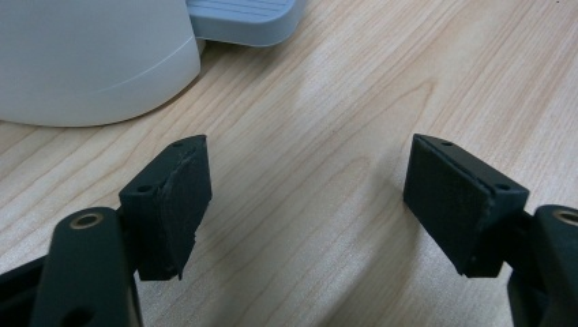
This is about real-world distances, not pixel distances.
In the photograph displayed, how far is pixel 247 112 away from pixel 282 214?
0.045 metres

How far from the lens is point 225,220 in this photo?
0.102m

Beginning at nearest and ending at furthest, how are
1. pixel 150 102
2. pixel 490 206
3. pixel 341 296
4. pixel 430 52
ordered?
pixel 490 206 → pixel 341 296 → pixel 150 102 → pixel 430 52

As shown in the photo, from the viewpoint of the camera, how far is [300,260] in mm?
96

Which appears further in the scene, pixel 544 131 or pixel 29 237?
pixel 544 131

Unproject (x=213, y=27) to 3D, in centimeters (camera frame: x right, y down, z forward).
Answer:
(-2.7, -4.8, 10.4)

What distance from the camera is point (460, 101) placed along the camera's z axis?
12.4 centimetres

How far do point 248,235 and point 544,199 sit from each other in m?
0.107

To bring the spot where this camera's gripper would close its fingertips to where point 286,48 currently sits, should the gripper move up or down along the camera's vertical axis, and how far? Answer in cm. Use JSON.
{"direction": "up", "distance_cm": 4.8}

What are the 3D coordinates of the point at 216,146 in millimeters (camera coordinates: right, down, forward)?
(-28, -7, 114)

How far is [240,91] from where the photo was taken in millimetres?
125

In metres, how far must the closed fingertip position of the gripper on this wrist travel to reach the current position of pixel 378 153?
0.030

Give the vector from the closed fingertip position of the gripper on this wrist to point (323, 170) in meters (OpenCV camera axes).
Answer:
(0.008, 0.007, 0.002)

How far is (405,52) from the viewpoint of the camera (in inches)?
5.34

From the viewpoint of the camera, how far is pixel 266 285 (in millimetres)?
93

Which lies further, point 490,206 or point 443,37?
point 443,37

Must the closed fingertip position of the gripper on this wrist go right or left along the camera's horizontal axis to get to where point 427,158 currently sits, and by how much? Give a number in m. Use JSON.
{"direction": "right", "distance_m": 0.035}

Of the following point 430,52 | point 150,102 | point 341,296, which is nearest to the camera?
point 341,296

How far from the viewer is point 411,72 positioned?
5.15 inches

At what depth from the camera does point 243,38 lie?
0.105 meters

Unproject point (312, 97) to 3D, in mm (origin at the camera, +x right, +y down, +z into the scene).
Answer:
(10, -28, 124)

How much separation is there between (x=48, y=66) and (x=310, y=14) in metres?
0.110

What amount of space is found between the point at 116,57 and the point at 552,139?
163mm

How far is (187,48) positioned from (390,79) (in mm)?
84

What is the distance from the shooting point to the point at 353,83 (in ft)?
0.418

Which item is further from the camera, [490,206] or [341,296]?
[341,296]

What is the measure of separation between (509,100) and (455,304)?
89 millimetres
